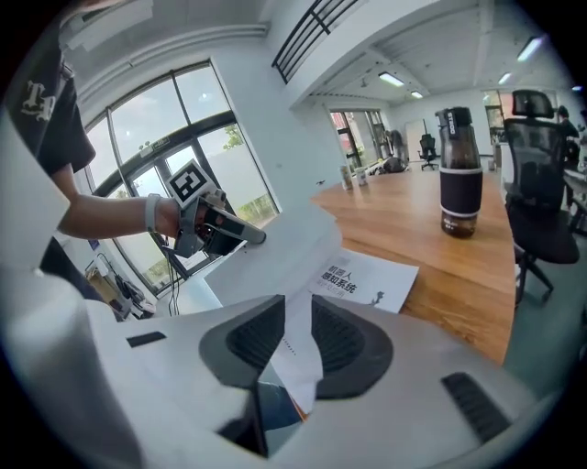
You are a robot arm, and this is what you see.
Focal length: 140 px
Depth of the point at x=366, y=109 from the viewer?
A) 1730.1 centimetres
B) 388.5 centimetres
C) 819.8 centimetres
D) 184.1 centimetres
B
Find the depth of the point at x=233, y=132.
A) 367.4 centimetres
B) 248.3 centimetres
B
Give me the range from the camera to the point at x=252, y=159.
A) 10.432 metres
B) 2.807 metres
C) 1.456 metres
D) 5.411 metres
B
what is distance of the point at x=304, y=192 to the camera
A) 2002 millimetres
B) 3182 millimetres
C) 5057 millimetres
B
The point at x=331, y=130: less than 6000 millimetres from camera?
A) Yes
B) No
A
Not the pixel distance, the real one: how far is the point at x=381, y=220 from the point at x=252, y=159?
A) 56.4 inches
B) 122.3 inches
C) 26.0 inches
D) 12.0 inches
B
